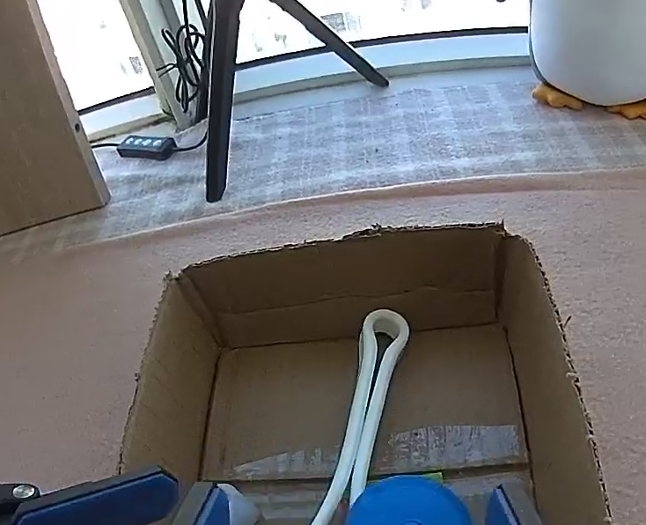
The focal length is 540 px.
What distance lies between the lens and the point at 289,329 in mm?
280

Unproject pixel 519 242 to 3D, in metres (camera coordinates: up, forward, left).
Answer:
(0.010, 0.225, -0.085)

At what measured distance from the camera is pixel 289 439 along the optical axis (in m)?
0.245

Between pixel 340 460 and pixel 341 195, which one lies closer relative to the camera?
pixel 340 460

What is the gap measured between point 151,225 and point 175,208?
23mm

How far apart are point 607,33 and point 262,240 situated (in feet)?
0.986

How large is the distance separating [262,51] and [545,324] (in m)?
0.427

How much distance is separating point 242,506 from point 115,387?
4.82 inches

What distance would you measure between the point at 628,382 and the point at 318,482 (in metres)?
0.158

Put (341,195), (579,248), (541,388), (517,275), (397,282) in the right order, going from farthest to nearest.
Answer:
(341,195), (579,248), (397,282), (517,275), (541,388)

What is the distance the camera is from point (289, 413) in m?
0.255

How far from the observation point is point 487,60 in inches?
18.54

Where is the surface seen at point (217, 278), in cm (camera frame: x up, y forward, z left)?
(-0.7, 26.2, 5.1)

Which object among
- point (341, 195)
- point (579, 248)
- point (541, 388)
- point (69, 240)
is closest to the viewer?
point (541, 388)

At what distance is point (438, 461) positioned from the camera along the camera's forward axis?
22.1cm

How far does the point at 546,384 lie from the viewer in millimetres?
198

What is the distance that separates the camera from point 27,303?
14.95 inches

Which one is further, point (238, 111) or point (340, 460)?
point (238, 111)

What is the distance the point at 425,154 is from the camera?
39.4cm

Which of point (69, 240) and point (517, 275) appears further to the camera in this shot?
point (69, 240)

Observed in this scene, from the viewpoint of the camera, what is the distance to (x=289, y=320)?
0.277 meters

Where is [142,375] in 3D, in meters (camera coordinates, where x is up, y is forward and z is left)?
(-0.046, 0.216, 0.077)

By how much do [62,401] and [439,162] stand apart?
0.301 m
